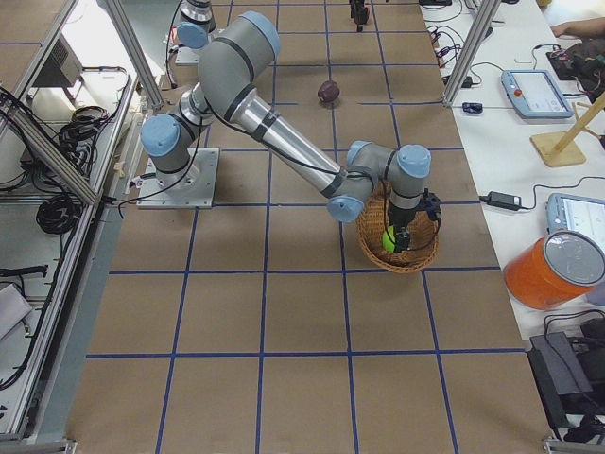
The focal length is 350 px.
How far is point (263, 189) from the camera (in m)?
1.217
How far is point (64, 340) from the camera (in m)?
1.757
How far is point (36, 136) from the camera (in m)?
1.543
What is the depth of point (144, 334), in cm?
97.6
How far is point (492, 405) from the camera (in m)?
0.882
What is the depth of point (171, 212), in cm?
117.0
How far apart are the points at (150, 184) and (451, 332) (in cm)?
106.2
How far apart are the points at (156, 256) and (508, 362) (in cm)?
105.2
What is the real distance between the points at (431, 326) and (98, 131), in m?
2.248
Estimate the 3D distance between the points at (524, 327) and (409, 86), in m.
1.000
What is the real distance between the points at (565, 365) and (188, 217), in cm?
116.4
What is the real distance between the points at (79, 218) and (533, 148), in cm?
222.3
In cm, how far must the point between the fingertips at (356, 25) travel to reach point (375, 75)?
21.2
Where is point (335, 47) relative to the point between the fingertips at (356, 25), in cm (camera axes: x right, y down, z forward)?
-6.7, -1.7, 21.6
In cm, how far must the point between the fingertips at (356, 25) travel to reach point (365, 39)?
24.8
